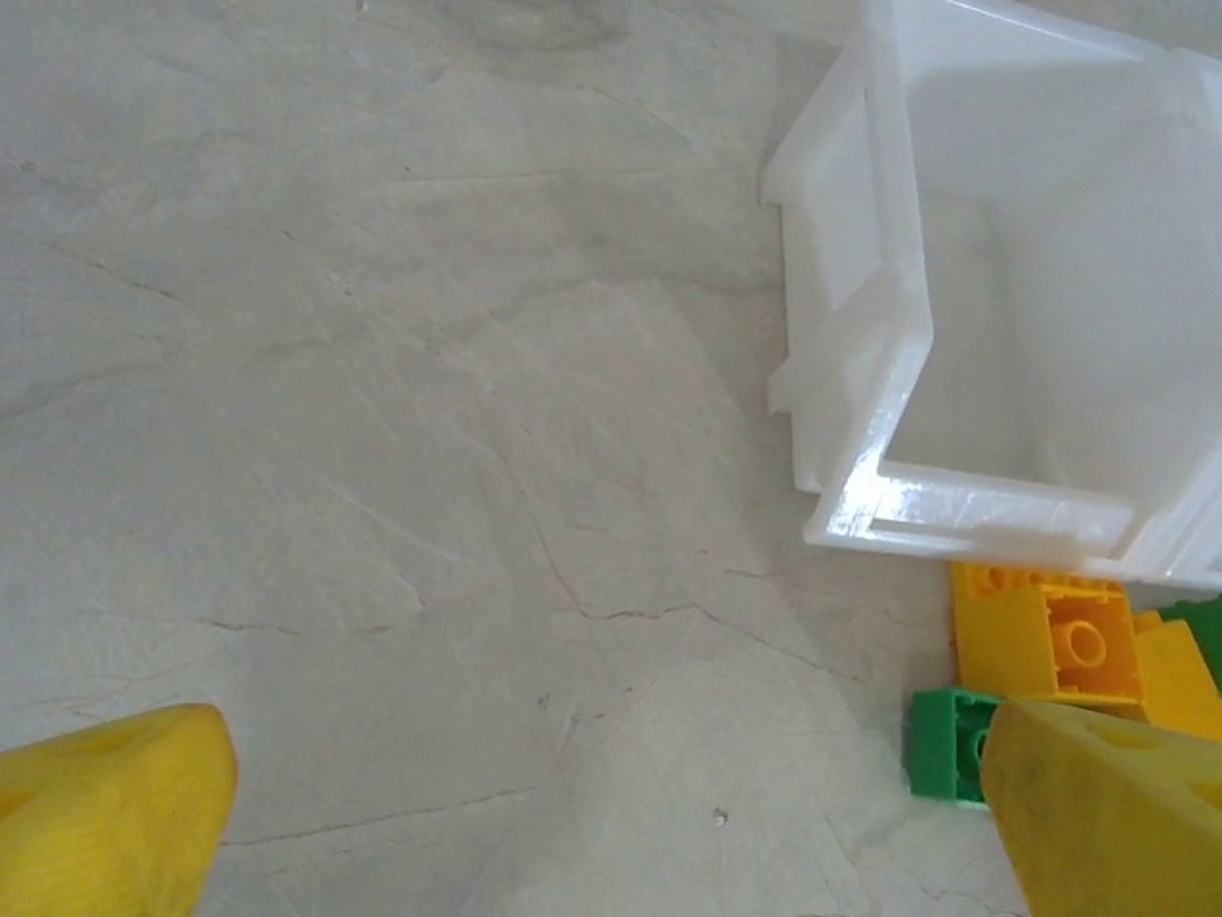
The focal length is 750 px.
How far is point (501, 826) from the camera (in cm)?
19.9
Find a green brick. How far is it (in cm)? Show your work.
Position in the image: (948, 717)
Endpoints: (940, 797), (957, 687)
Size in the image = sqrt((957 - 940)**2 + (797 - 687)**2) = 111 px
Real size ~ 3.2 cm
Distance = focal length * real size / size in the image = 750 * 3.2 / 111 = 21.6 cm
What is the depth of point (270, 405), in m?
0.221
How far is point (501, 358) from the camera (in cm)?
24.5
